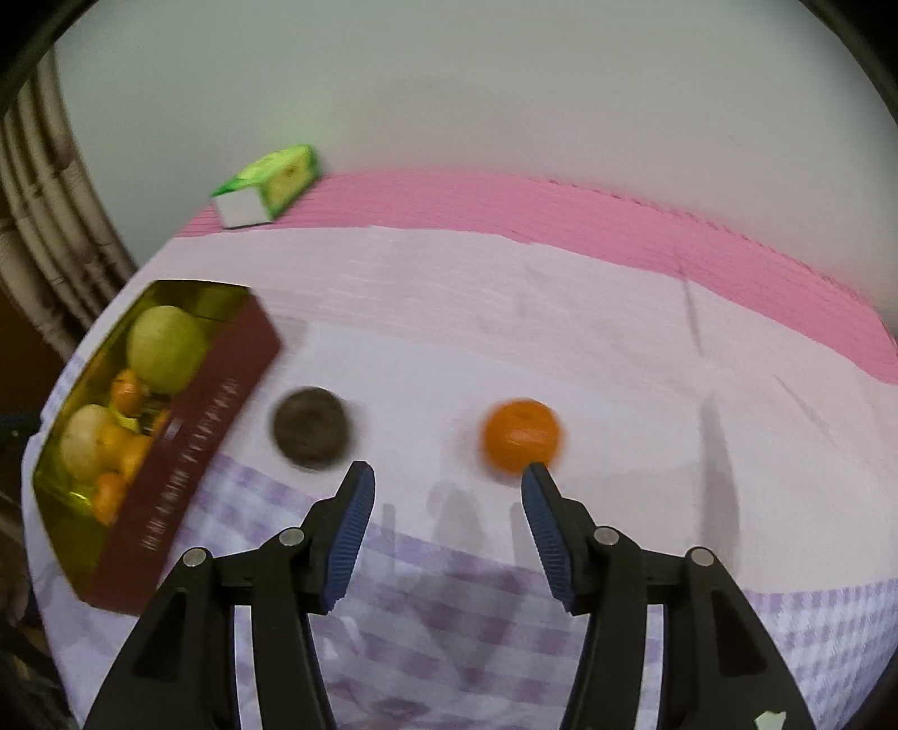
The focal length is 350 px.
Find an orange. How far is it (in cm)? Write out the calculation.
Position in the image: (522, 432)
Endpoints: (483, 449), (558, 422)
Size in pixels = sqrt((558 - 483)^2 + (449 - 422)^2) = 80 px
Real size: about 3.5 cm
Distance = focal length * real size / size in pixels = 350 * 3.5 / 80 = 15.3 cm
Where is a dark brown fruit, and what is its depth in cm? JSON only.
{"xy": [310, 424], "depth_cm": 15.9}
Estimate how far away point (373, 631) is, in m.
0.121
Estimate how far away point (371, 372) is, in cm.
20.3
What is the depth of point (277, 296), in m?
0.259
